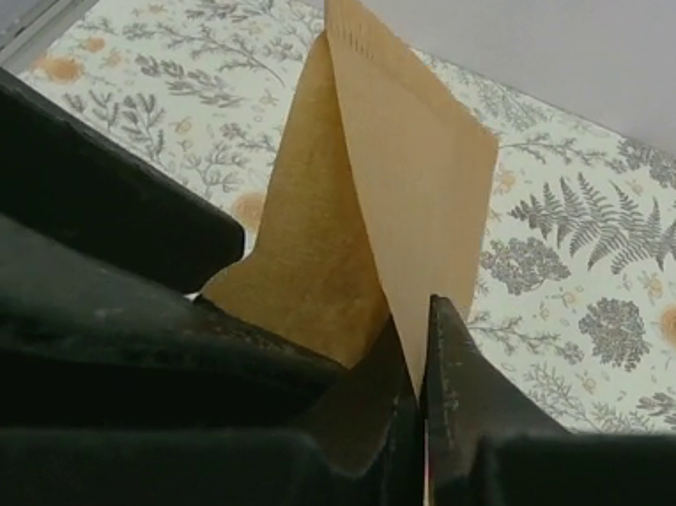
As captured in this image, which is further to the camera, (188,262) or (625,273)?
(625,273)

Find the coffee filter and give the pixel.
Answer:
[388,177]

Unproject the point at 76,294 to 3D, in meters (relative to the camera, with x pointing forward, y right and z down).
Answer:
(0.065, -0.023, 0.004)

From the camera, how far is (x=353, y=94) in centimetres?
12.5

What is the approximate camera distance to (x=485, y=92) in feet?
2.141

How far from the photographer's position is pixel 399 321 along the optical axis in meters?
0.120

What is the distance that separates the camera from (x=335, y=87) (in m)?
0.123

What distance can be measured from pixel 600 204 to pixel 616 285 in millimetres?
82

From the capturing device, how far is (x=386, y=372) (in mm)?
100

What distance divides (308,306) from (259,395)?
34 mm

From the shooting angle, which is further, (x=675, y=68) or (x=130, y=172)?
(x=675, y=68)

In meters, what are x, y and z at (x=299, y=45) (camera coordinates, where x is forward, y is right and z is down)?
(0.666, -0.035, -0.199)

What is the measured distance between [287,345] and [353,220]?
3.2cm

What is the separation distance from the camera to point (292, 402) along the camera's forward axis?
3.79 inches

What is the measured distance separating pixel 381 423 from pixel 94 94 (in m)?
0.600

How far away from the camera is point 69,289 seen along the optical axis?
2.54 inches

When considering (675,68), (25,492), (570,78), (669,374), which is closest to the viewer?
(25,492)

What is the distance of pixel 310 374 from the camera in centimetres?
9.8
